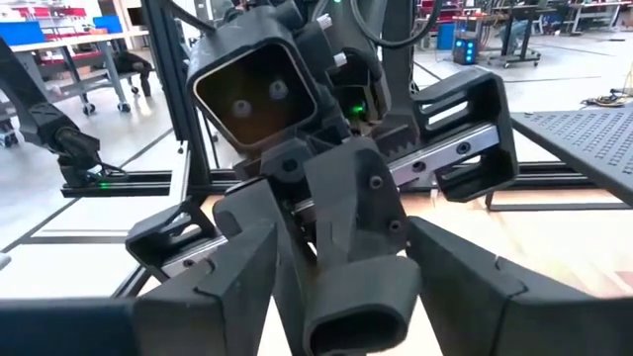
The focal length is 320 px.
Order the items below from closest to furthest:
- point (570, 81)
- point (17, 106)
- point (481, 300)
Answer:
1. point (481, 300)
2. point (17, 106)
3. point (570, 81)

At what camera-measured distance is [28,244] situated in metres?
1.883

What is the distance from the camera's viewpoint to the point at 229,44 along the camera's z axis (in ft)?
0.432

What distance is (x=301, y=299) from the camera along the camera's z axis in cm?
9.9

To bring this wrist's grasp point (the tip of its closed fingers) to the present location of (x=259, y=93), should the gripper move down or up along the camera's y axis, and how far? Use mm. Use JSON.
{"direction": "up", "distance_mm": 54}

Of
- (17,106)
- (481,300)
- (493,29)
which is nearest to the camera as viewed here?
(481,300)

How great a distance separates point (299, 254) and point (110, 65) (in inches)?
198.21

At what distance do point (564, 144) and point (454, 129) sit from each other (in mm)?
265

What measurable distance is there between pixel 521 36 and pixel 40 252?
5.908 metres

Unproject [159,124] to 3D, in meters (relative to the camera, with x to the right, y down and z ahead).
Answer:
(-1.851, -0.626, 3.816)

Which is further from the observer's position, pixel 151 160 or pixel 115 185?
pixel 151 160

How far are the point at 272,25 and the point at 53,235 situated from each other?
98.21 inches

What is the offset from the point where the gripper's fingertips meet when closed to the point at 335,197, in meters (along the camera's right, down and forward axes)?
(-0.003, -0.011, 0.011)

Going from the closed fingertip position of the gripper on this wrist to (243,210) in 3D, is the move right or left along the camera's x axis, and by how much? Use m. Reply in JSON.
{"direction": "left", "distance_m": 0.040}

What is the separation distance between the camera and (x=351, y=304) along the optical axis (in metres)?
0.082

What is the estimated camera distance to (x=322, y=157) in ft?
0.415

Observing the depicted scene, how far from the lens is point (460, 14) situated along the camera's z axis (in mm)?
4701

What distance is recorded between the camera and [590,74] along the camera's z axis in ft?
12.178

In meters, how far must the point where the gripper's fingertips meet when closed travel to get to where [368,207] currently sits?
0.025

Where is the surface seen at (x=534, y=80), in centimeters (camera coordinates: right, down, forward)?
(260.2, -113.9, 378.0)

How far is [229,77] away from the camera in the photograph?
0.131 m

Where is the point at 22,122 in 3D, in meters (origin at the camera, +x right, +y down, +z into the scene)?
(-0.505, -0.094, 0.550)

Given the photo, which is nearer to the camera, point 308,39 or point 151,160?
point 308,39

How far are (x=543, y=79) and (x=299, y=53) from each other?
4677 mm

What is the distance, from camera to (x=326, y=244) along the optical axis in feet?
0.355

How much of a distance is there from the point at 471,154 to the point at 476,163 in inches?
0.70
